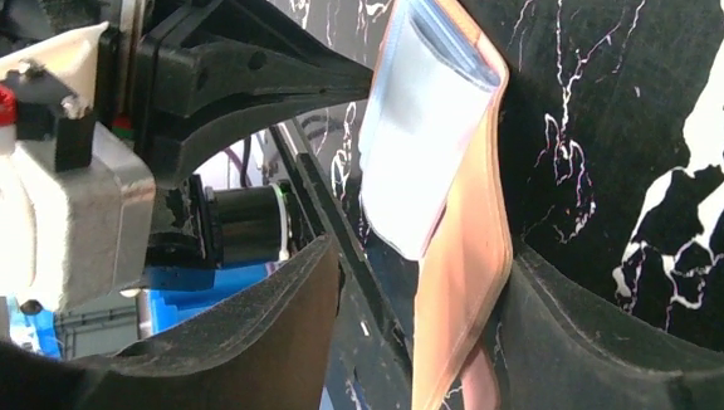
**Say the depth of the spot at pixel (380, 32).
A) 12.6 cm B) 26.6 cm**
B)

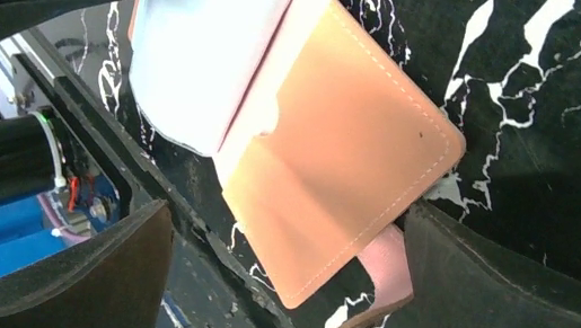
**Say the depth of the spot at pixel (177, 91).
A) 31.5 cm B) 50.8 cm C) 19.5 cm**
C)

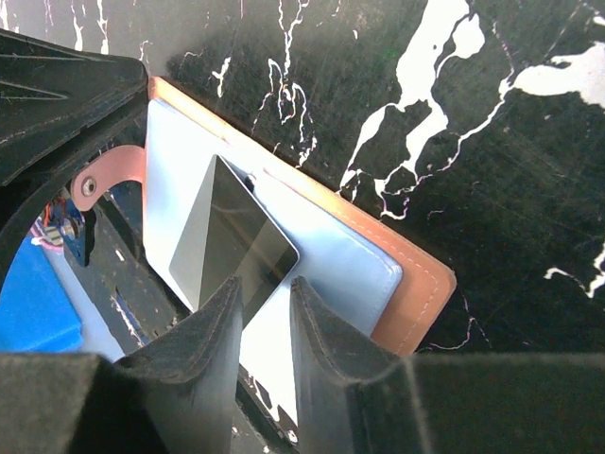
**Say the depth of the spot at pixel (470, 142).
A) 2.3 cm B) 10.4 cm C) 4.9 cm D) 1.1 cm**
B)

